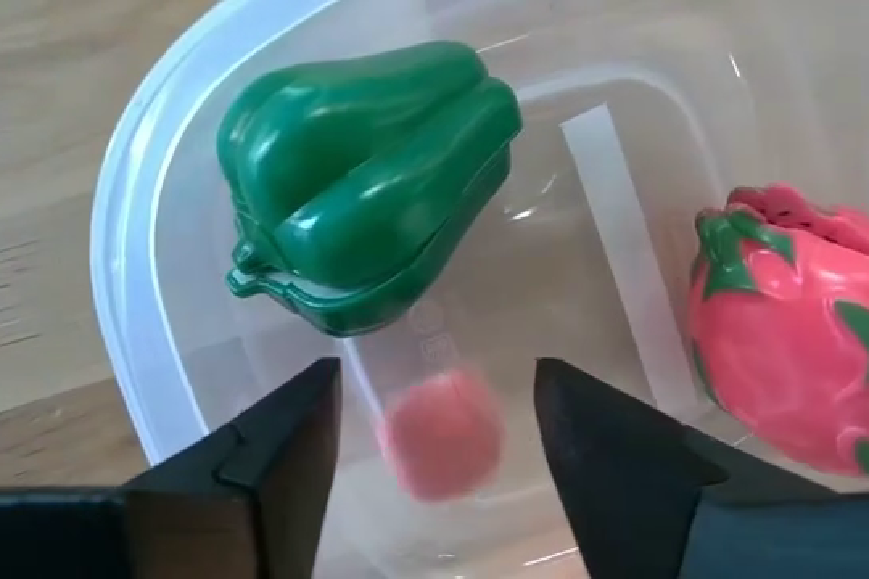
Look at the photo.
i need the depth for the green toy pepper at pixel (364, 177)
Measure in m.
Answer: About 0.081 meters
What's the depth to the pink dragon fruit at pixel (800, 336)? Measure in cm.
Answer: About 9.3 centimeters
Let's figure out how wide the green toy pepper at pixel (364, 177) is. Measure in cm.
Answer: About 4.9 centimeters
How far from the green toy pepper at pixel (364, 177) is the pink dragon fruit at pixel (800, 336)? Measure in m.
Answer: About 0.083 meters
